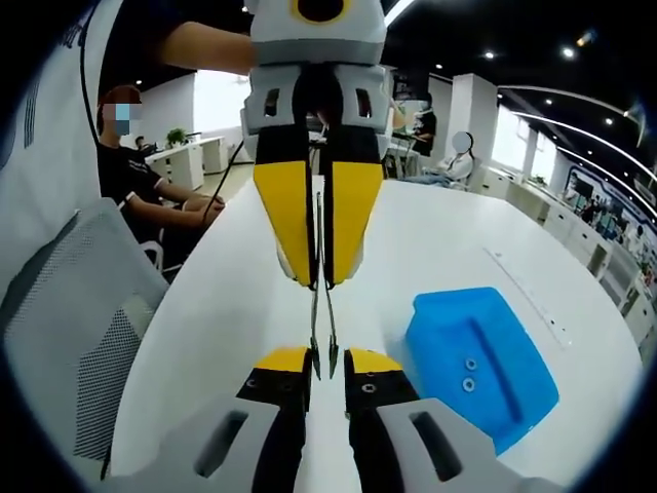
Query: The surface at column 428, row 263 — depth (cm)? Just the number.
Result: 33
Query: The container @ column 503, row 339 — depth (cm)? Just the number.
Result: 17
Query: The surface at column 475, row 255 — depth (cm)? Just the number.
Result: 36
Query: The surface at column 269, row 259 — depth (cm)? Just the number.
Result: 31
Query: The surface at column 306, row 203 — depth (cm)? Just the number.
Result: 8
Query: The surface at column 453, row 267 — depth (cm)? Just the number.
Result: 32
